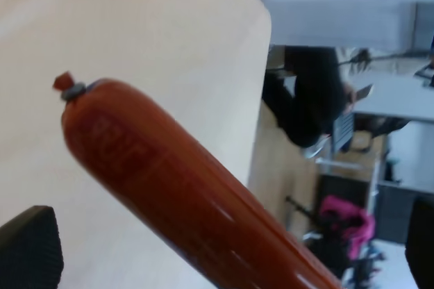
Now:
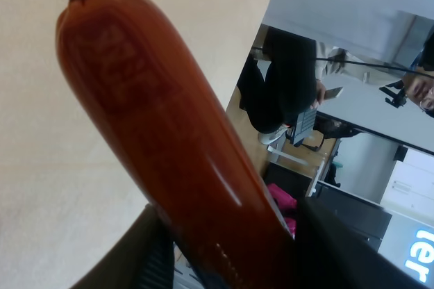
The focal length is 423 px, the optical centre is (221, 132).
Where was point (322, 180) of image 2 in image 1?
[381, 181]
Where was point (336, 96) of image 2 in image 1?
[368, 94]
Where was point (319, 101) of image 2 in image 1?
[352, 104]
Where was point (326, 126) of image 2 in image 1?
[372, 124]
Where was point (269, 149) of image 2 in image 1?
[318, 160]
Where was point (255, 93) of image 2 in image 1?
[287, 111]
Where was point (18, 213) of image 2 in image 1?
[80, 275]
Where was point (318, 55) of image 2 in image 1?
[340, 60]
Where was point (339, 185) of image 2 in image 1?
[399, 182]
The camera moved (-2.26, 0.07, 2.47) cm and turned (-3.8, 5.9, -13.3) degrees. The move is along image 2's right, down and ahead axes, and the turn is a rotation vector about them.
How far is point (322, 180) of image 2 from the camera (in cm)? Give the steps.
In image 1: (381, 181)
Lens distortion: small
Corrected for the turn = (381, 181) rotated by (3.8, -5.9, 13.3) degrees = (321, 181)
Shift in x = 321 − 322 = -1 px, too small to triangulate
Estimated depth ≈ 521.1 cm
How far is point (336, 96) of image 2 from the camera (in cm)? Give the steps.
In image 1: (368, 94)
Lens distortion: small
Corrected for the turn = (368, 94) rotated by (3.8, -5.9, 13.3) degrees = (330, 96)
Shift in x = 330 − 336 = -6 px, too small to triangulate
Estimated depth ≈ 166.4 cm
